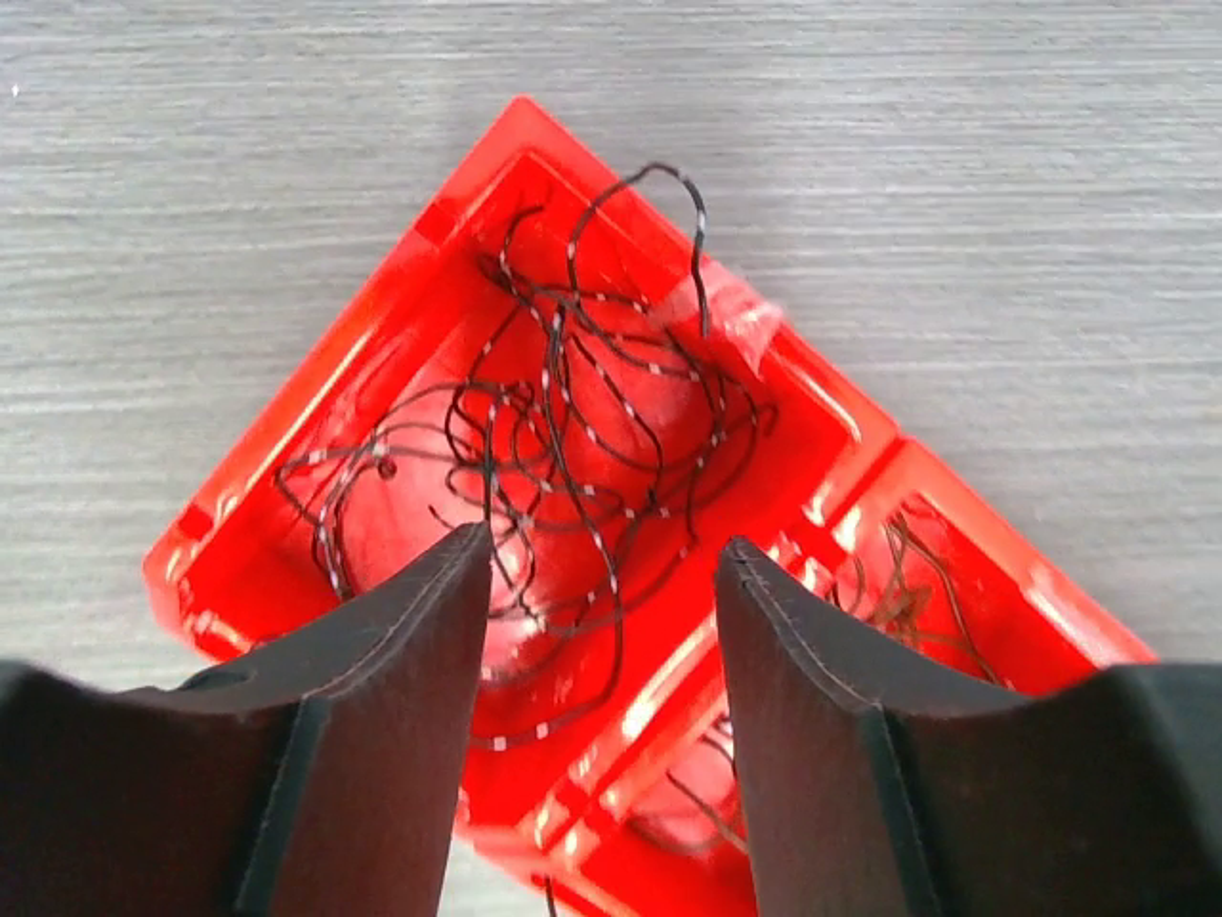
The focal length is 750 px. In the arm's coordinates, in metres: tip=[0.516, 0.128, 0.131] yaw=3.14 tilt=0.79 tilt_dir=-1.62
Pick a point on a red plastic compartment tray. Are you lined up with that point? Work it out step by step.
Red plastic compartment tray: pixel (554, 807)
Spot straight below the gripper: (590, 484)
Offset right in the picture ≈ -0.011 m
Offset up in the picture ≈ -0.073 m
Picture right, in the arm's axes = (cos(yaw), sin(yaw)) = (cos(3.14), sin(3.14)) = (-1.000, 0.002)
Picture up, in the arm's axes = (-sin(yaw), cos(yaw)) = (-0.002, -1.000)
Move = offset right * picture right + offset up * picture up = -0.011 * (-1.000, 0.002) + (-0.073) * (-0.002, -1.000) = (0.011, 0.073) m
New position = tip + move = (0.516, 0.128) + (0.011, 0.073) = (0.527, 0.201) m
Distance to move = sqrt(0.011^2 + 0.073^2) = 0.074 m
Lined up (within 0.02 m)? 0.074 >= 0.02, so no
